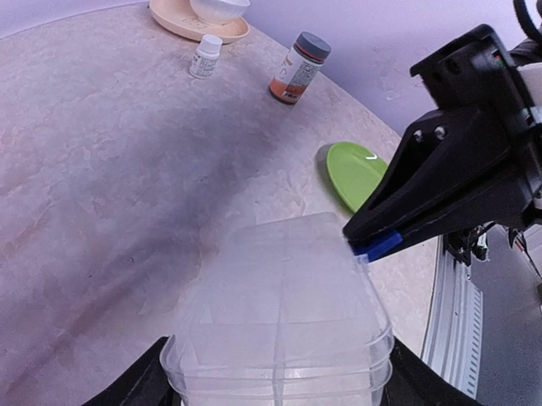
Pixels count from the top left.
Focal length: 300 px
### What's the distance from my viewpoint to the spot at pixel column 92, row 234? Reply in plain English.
About 0.210 m.

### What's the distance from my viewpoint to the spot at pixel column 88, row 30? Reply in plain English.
About 0.352 m.

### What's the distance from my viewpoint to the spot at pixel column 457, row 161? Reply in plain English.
About 0.103 m.

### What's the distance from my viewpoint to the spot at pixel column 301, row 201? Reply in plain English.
About 0.338 m.

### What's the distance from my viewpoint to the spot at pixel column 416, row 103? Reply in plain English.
About 0.612 m.

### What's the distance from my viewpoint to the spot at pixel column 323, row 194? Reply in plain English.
About 0.362 m.

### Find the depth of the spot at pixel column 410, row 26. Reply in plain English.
Estimated at 0.518 m.

